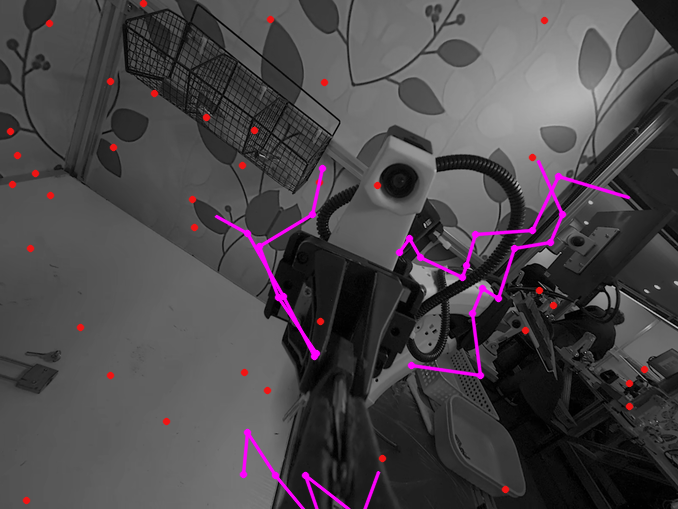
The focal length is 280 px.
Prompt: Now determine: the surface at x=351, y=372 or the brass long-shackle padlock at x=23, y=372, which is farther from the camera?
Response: the brass long-shackle padlock at x=23, y=372

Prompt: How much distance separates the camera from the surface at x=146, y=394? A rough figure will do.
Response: ~44 cm

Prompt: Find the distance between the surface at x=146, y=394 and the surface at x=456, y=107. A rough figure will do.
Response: ~77 cm

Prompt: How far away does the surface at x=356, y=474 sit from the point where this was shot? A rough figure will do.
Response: ~6 cm

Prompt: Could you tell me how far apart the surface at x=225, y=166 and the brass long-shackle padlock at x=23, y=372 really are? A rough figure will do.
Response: ~51 cm

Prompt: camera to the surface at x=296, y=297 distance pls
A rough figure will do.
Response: ~20 cm

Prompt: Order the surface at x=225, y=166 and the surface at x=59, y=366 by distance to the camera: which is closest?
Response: the surface at x=59, y=366

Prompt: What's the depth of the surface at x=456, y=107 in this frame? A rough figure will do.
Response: ~62 cm

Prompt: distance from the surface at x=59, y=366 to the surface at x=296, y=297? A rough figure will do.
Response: ~43 cm

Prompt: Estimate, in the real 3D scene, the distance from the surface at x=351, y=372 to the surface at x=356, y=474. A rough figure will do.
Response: ~5 cm

